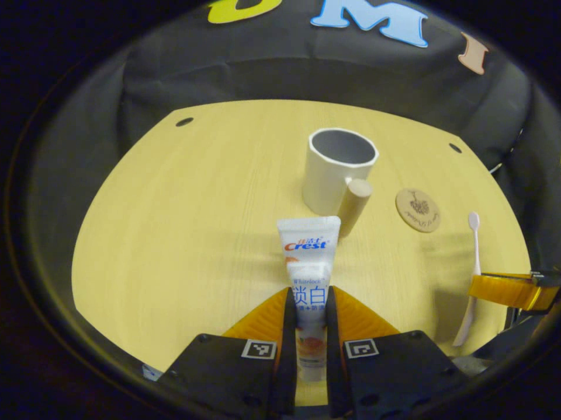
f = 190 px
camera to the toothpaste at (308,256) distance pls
0.125 meters.
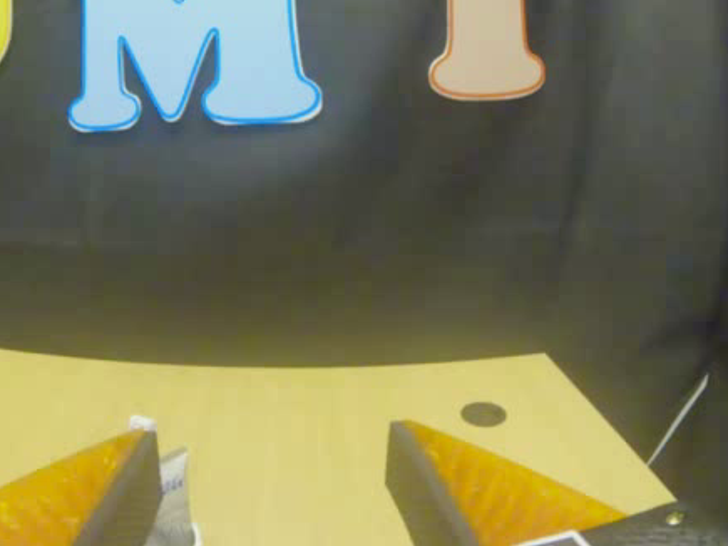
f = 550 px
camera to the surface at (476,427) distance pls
0.596 meters.
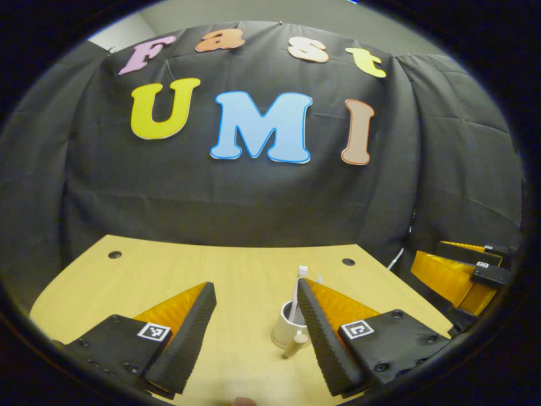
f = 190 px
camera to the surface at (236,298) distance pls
0.409 meters.
